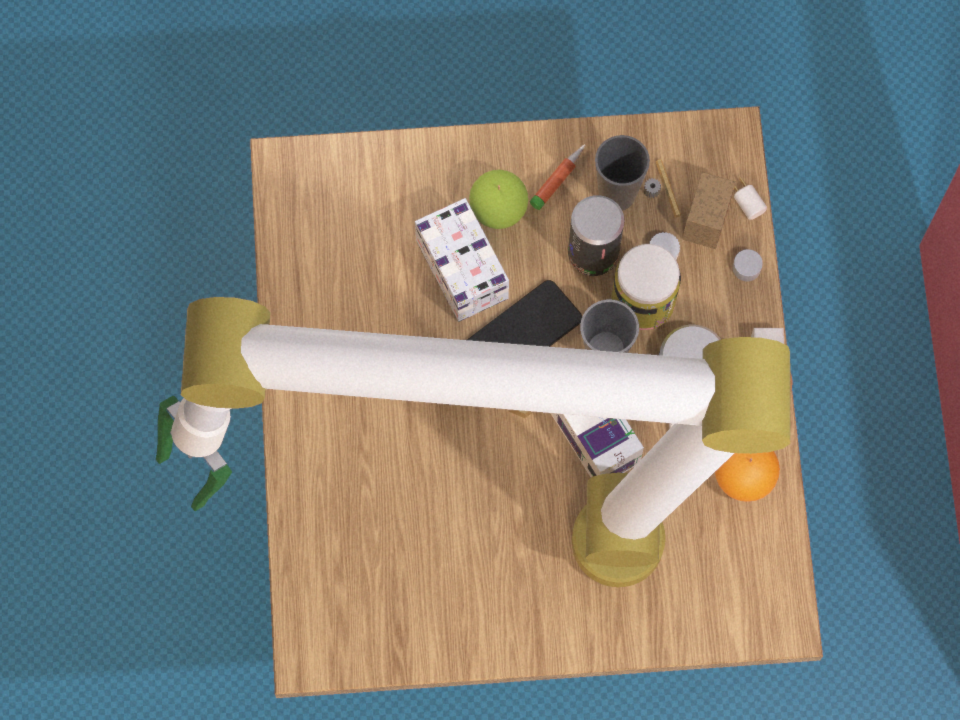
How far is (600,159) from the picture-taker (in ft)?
9.970

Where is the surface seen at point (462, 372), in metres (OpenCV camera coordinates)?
(-0.018, 0.013, 2.409)

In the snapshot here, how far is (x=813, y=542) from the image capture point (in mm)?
3596

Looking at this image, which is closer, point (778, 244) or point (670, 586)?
point (670, 586)

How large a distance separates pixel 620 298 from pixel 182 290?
96.6 cm

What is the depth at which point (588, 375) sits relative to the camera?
2.379 metres

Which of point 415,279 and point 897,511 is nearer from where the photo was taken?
point 415,279

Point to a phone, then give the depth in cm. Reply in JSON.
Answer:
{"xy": [533, 319], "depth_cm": 305.6}

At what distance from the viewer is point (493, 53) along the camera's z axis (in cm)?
384.4

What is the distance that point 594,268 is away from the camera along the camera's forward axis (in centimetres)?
305.1

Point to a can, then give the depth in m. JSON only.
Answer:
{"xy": [595, 235], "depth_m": 2.969}

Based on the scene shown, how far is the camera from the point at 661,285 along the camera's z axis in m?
2.964

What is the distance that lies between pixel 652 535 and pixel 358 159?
665 mm

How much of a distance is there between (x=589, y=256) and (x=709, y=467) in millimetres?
572

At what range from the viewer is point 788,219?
3.756m

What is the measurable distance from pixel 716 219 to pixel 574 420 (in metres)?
0.323

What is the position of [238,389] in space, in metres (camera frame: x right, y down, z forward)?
(-0.248, 0.030, 2.464)

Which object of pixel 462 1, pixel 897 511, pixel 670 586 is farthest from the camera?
pixel 462 1

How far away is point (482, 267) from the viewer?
301.1 cm
